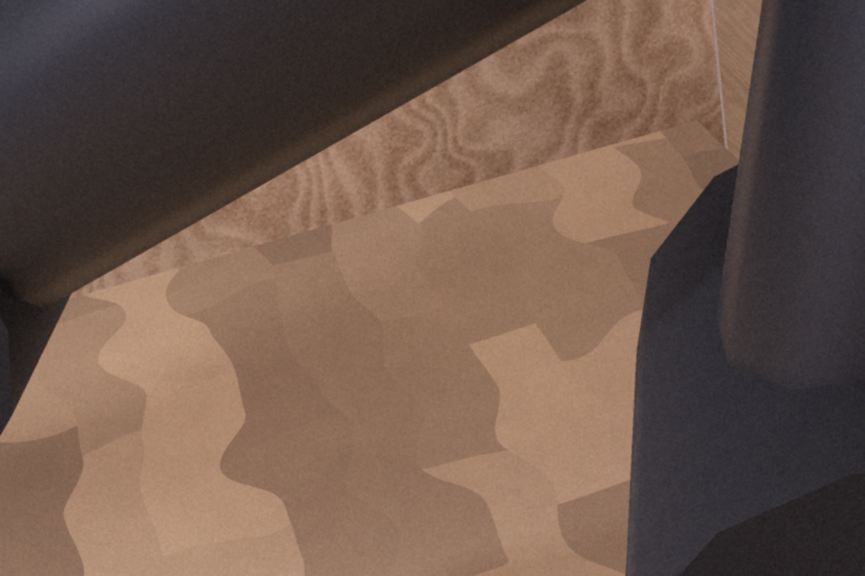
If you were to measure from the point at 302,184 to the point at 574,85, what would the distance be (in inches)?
5.06

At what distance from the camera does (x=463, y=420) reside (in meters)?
0.749

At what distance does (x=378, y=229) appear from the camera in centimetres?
88.2

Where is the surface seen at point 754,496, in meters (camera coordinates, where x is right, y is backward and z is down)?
(0.049, -0.304, 0.032)

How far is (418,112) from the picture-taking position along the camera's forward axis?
0.879 metres

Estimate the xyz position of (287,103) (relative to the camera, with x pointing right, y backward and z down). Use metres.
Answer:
(-0.026, -0.362, -0.033)

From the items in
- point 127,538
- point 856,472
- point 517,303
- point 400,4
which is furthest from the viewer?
point 517,303

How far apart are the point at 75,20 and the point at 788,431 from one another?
0.490 feet

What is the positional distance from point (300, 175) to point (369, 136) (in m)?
0.035

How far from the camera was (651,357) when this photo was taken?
37.4cm

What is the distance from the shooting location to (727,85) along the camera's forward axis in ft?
8.231

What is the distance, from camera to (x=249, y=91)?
35.8 cm

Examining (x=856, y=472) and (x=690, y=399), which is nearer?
(x=856, y=472)

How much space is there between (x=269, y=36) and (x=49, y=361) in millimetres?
510

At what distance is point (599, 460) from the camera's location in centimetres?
71.5

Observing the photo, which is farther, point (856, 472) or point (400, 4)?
point (400, 4)

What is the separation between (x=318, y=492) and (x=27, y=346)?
288mm

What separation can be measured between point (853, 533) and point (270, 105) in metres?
0.131

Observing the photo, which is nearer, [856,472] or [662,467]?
[856,472]

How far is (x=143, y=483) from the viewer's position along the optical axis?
749mm

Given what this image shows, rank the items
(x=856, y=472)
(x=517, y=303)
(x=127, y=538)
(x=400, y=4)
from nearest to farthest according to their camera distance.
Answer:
(x=856, y=472)
(x=400, y=4)
(x=127, y=538)
(x=517, y=303)

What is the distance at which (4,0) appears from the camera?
37.8 centimetres

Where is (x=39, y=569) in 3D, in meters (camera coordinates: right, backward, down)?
(-0.139, -0.715, 0.100)
